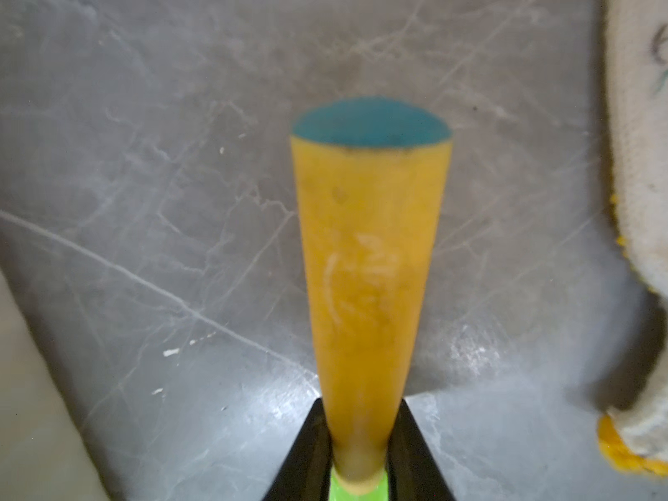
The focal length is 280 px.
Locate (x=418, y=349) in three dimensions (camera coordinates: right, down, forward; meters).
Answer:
(0.030, 0.033, 0.098)

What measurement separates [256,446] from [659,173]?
156mm

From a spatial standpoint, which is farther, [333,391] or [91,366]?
[91,366]

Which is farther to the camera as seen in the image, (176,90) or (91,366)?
(91,366)

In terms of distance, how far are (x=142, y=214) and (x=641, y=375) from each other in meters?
0.177

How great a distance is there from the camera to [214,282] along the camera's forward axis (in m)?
0.101

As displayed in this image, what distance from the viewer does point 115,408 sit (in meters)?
0.117

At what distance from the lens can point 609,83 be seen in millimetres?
72

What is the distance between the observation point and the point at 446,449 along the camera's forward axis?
0.345 ft

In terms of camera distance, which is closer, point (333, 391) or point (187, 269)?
point (333, 391)

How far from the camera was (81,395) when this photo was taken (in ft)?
0.384

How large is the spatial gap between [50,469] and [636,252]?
7.72 inches

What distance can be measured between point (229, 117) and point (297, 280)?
0.171ft

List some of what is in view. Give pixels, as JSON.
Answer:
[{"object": "yellow handle", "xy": [370, 268]}]

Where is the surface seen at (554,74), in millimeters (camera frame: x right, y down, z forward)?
(62, -46, 75)

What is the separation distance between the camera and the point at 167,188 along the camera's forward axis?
0.096 m

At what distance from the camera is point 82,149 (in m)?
0.096

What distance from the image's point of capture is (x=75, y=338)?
11.2 centimetres
